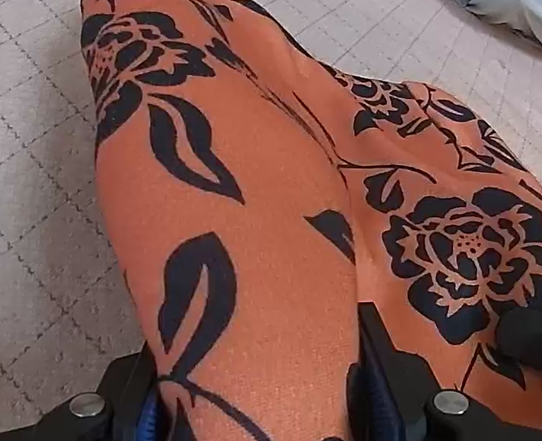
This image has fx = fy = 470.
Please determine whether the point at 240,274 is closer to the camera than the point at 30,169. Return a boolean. True
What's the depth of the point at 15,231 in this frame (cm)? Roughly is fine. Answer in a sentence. The distance from the camera to the point at 15,231 is 15 cm.
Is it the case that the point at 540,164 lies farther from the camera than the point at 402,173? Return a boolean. True
